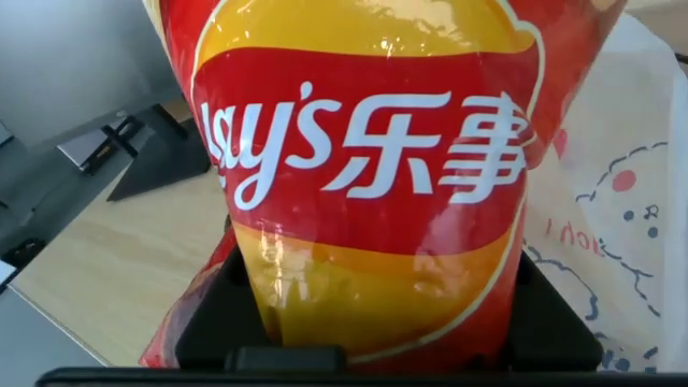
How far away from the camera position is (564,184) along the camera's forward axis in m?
0.171

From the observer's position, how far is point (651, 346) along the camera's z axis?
0.498 feet

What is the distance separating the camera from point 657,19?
0.292 meters

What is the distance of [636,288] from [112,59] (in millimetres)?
507

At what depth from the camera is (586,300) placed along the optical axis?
6.79 inches

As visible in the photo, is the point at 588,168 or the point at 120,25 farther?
the point at 120,25

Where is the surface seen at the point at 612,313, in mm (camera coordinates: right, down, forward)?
(127, 55, 164)

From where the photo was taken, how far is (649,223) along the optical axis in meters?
0.144

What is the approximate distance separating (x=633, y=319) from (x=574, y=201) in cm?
5.7

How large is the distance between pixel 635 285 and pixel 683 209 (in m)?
0.042

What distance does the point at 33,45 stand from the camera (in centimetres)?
41.5

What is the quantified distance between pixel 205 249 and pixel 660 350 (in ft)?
1.192

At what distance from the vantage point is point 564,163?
6.57 inches

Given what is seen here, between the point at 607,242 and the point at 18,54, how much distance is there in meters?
0.613

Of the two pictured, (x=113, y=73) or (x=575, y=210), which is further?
(x=113, y=73)

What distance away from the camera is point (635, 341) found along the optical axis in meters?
0.156

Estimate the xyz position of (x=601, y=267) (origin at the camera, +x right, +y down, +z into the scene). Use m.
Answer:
(0.124, 0.034, 0.167)

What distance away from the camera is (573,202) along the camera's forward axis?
6.72 inches

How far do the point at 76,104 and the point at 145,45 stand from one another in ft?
0.510

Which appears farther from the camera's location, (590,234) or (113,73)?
(113,73)

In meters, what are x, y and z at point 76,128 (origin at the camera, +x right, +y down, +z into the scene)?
(-0.365, -0.094, 0.483)
